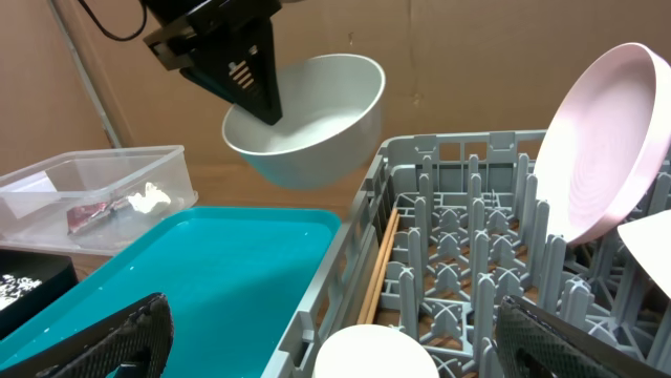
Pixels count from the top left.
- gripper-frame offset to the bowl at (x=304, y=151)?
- Go 18 mm to the left, 3 mm up and 131 mm forward.
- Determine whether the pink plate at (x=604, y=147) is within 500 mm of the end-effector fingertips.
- yes
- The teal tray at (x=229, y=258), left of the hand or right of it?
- Left, I think.
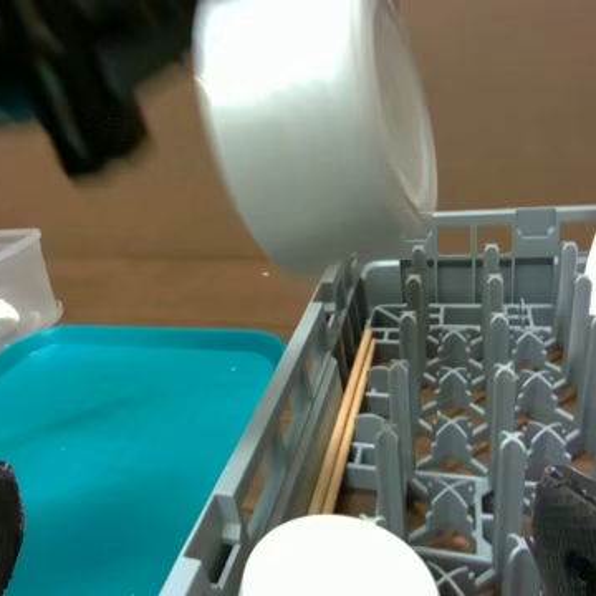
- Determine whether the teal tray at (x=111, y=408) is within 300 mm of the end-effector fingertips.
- no
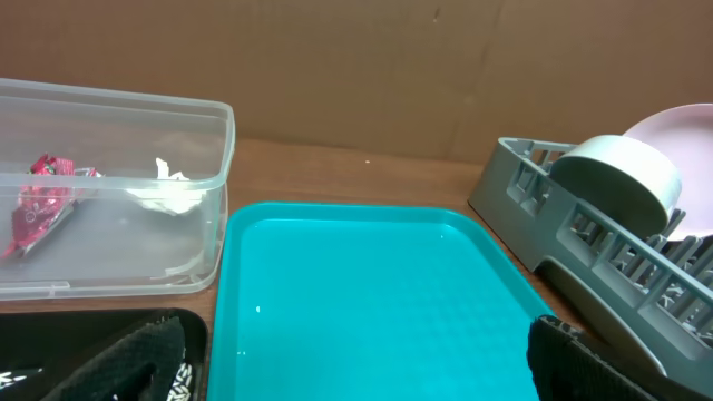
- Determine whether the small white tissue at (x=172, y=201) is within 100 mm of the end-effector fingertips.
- no
